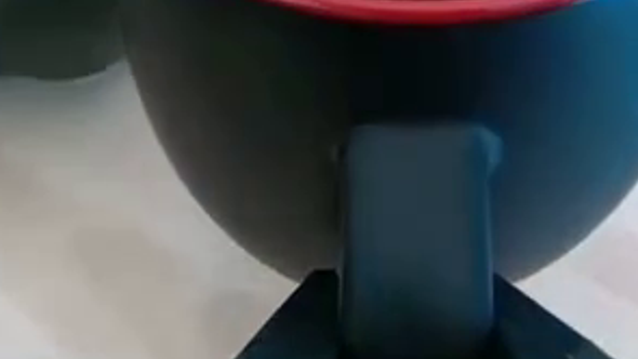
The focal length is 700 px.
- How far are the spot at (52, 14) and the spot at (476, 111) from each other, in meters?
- 0.163 meters.
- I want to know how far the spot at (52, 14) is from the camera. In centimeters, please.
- 21.2 centimeters.
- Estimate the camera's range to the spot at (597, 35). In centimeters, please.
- 8.8 centimeters.
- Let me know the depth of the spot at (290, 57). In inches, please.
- 3.5 inches.
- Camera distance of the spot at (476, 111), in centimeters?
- 9.0 centimeters.
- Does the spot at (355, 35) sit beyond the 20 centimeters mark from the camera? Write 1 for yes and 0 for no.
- 0
